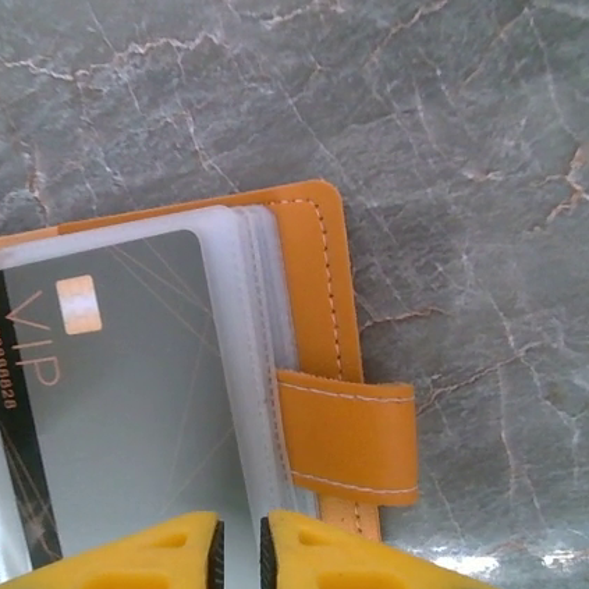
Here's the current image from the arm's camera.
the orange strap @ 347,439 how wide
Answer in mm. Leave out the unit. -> 24
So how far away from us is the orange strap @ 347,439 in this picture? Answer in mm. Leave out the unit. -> 97
